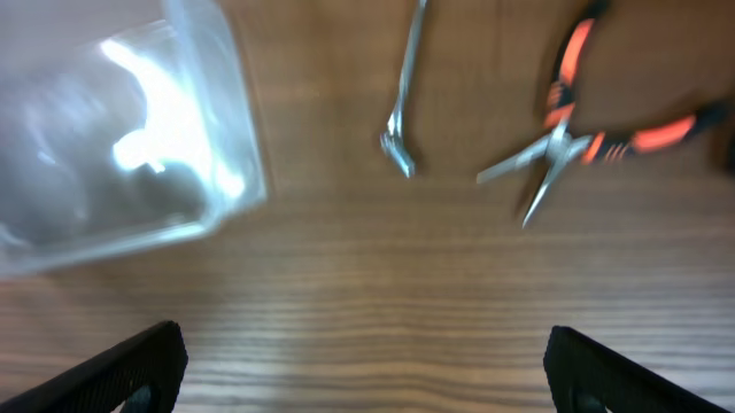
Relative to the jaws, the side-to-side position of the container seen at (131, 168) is twenty-one centimetres left.
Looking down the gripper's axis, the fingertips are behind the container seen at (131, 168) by twenty-four centimetres.
